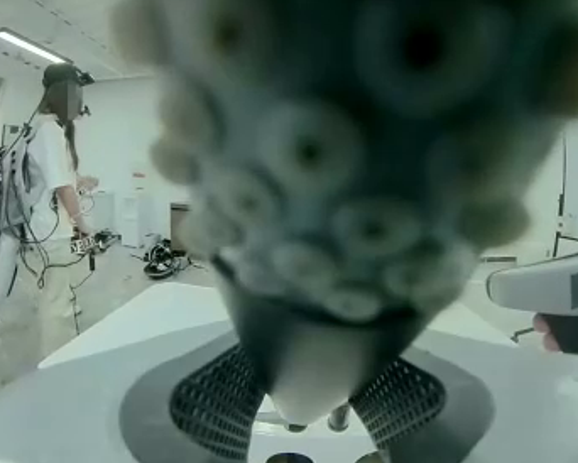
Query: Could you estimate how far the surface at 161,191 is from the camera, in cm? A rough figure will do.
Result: 332 cm.
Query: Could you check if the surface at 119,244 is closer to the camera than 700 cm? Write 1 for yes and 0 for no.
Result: 1
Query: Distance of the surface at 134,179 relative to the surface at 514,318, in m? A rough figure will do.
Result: 4.54 m.
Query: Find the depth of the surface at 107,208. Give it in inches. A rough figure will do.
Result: 129 in.
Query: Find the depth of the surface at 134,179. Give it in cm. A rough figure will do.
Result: 312 cm.
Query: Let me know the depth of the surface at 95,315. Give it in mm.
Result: 1601 mm.
